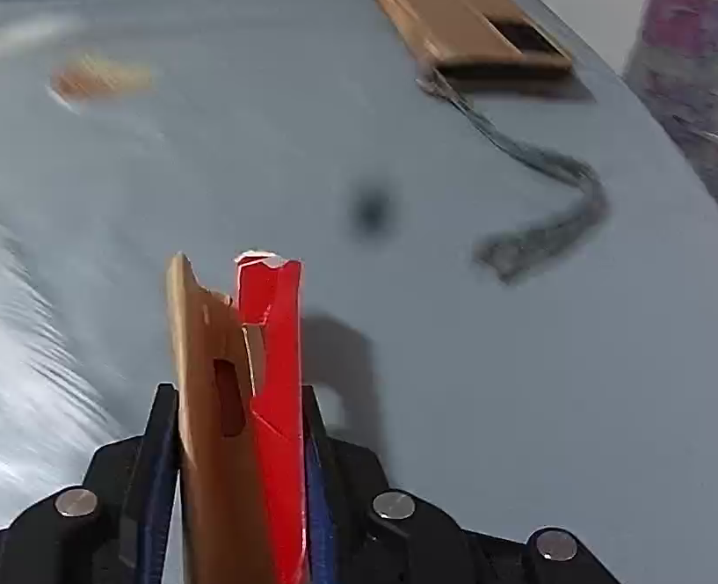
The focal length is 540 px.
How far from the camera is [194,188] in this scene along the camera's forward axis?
18.7cm

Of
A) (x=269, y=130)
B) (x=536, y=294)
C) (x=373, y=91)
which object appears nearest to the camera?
(x=536, y=294)

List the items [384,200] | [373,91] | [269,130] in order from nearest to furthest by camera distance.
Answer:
[384,200] → [269,130] → [373,91]

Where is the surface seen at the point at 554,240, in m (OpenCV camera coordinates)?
(0.071, -0.017, 0.186)

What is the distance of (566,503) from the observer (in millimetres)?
127

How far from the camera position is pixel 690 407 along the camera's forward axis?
0.487 ft

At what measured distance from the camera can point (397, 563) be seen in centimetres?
7.4

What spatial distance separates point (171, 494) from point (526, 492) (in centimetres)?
8.8

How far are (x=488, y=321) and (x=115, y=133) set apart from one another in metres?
0.167

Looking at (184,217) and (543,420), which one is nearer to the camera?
(543,420)

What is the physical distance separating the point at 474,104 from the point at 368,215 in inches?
3.68

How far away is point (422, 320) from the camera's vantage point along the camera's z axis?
159 millimetres

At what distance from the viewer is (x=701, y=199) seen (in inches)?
8.58

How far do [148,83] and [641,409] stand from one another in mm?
247

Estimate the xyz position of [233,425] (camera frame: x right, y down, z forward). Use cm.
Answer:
(-2.5, 2.8, 10.8)

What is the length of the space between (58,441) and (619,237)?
0.201 m

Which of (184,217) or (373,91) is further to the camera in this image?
(373,91)

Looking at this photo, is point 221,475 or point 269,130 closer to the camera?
point 221,475

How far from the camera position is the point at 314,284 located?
16.4cm

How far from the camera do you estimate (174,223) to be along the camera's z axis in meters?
0.175

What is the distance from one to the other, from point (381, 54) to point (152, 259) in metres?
0.173

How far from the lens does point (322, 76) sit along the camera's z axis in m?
0.244

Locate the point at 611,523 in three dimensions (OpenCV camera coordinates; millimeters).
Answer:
(70, 61, 124)
